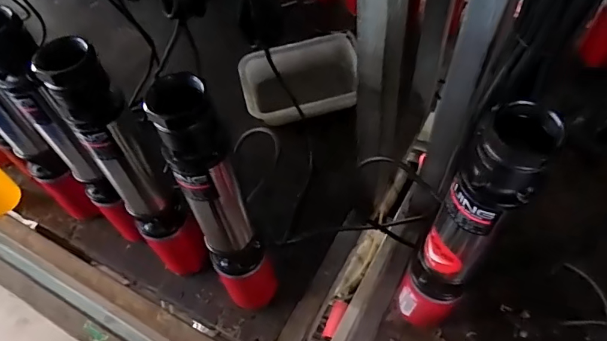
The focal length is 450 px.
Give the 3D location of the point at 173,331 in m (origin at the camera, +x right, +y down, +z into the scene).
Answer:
(-0.205, 0.255, 0.717)

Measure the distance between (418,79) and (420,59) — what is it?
4.3cm

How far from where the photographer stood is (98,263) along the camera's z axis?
2.675ft

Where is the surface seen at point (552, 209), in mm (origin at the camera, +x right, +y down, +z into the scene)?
(409, 64, 742)

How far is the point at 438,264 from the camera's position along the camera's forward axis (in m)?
0.507

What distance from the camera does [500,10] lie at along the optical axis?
1.409 ft

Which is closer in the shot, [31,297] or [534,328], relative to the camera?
[534,328]

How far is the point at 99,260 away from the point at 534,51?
753mm

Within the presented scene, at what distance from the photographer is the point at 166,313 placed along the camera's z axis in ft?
2.410

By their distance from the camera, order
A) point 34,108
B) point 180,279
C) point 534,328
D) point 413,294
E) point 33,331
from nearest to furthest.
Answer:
point 34,108
point 413,294
point 534,328
point 180,279
point 33,331

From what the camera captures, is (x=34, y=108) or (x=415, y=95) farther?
(x=415, y=95)

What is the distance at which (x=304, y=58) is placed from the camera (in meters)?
0.954

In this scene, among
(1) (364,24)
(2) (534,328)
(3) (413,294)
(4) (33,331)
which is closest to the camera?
(1) (364,24)

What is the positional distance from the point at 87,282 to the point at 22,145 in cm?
25.5

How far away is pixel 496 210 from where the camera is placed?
1.265 ft

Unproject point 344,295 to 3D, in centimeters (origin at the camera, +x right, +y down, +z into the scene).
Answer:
(12.9, 39.4, 142.7)

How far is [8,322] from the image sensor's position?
1.520 meters

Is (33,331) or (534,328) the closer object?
(534,328)

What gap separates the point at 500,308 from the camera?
2.283 feet

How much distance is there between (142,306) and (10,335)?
42.34 inches

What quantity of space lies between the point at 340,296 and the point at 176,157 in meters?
1.111

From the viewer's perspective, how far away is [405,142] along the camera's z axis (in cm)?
90.0

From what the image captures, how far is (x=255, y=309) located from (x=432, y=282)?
30.4 centimetres
